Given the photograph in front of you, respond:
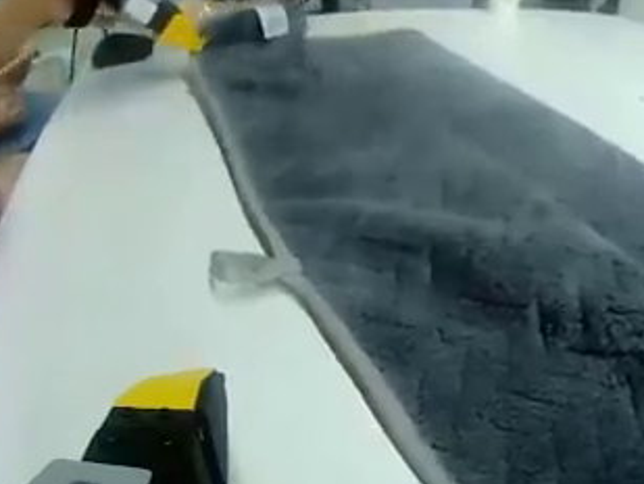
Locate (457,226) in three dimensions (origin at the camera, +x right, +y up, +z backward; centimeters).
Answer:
(6.7, 0.7, -21.3)

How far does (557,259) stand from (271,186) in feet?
0.52

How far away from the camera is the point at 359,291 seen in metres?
0.18

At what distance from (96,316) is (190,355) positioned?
5.8 cm

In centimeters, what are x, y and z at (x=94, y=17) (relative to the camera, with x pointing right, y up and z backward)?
(-26.2, 21.5, -38.4)

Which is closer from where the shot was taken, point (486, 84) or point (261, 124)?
point (261, 124)

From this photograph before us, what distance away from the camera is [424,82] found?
381mm

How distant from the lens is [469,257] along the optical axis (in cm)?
19.4

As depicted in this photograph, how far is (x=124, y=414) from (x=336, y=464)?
2.78 inches

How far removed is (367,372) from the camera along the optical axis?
0.15m

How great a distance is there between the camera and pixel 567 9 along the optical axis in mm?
2115

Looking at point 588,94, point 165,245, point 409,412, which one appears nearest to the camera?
point 409,412

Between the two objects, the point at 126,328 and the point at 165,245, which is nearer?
the point at 126,328

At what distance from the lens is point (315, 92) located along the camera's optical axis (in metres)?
0.36

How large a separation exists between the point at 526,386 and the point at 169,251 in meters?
0.18

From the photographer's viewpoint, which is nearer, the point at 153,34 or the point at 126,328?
the point at 126,328

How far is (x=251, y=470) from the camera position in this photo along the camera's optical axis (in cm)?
13.3

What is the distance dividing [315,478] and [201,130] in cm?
27.6

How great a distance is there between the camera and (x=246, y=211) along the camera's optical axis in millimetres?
242

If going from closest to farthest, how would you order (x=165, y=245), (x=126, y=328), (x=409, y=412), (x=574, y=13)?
(x=409, y=412) → (x=126, y=328) → (x=165, y=245) → (x=574, y=13)

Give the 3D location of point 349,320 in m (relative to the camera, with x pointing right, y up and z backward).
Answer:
(0.010, -0.031, -0.174)

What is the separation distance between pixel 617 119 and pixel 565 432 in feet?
1.05

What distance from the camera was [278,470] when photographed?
0.436 feet
